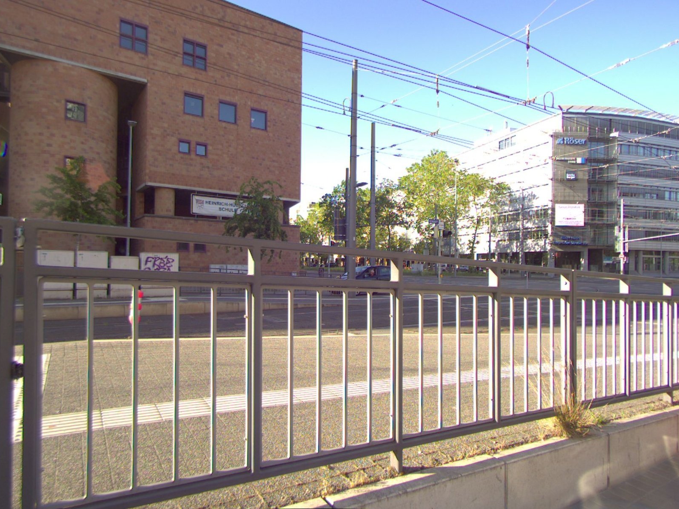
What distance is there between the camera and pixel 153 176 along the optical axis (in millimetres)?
27564

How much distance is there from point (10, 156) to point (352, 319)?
2575 cm

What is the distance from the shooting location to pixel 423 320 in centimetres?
990

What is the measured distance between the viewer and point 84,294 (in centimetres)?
1192

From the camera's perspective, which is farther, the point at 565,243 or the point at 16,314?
the point at 565,243

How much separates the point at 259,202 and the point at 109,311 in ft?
54.5

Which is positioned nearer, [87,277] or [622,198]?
[87,277]

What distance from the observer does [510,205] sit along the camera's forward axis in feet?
250

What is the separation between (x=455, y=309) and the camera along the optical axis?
12512 mm

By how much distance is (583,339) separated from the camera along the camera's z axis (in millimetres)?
6829

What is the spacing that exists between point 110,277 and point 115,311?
9.34ft

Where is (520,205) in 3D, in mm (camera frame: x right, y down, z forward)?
(28703, -7598, 68443)

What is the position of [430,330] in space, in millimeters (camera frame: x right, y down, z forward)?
(1456, 1176, 6816)

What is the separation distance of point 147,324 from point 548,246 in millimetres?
70891

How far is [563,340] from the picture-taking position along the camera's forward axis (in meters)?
6.57

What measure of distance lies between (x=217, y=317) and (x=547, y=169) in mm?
70277

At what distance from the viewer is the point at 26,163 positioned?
2385cm

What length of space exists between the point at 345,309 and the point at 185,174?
21.3 meters

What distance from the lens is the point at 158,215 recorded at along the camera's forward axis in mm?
27741

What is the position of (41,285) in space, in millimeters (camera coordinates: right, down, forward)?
(-8369, 837, 11267)

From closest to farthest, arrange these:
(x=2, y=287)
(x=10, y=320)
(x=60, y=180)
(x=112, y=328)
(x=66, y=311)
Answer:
(x=112, y=328) < (x=10, y=320) < (x=66, y=311) < (x=2, y=287) < (x=60, y=180)

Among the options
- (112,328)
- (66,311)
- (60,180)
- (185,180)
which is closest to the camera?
(112,328)
